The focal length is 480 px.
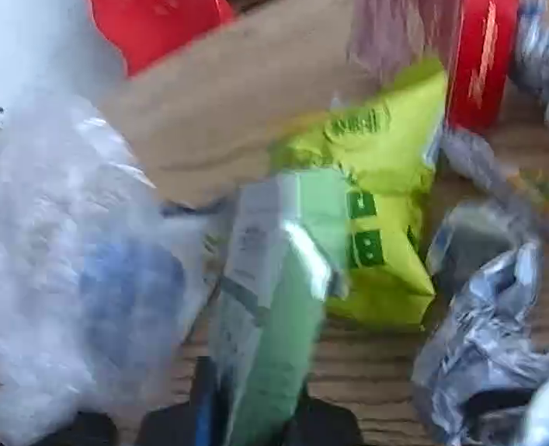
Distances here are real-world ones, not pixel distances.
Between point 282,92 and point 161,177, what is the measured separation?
0.096 meters

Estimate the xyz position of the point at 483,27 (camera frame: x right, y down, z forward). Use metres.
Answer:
(0.072, -0.068, 0.143)

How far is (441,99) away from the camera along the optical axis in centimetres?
14.4

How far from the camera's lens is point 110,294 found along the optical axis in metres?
0.147

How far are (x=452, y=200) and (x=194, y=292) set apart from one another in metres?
0.098

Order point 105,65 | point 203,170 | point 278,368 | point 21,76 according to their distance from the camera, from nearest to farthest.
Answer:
point 278,368
point 203,170
point 21,76
point 105,65

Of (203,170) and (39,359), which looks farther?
(203,170)

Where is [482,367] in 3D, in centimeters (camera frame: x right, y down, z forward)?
(4.8, 3.2, 9.7)

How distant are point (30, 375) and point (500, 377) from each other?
14.1 centimetres

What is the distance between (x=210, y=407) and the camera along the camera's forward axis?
0.313ft

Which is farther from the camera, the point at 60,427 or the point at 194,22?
the point at 194,22

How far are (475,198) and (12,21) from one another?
4.769ft

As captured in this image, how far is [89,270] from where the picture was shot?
5.69 inches

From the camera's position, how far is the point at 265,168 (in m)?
0.246

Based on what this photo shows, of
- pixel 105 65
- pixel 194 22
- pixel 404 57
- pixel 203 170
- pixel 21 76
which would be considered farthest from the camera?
pixel 105 65

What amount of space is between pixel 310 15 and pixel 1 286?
282 mm

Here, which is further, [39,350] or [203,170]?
[203,170]

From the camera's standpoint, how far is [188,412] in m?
0.092

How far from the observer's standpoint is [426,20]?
0.542 ft

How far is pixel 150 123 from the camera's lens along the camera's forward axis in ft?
1.232

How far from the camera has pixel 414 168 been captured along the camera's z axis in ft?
0.479

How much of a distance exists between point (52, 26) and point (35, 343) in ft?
4.800

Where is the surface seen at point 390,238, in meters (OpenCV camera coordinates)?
(0.033, 0.004, 0.131)
